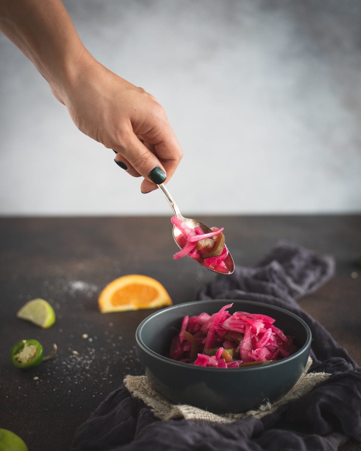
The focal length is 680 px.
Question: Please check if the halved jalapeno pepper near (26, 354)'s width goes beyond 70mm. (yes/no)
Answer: No

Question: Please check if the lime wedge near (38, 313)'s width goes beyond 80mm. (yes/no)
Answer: No

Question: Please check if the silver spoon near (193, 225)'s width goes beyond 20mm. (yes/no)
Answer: Yes

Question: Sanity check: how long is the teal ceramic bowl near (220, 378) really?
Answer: About 127mm

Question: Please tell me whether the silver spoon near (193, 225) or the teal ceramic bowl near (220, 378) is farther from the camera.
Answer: The silver spoon

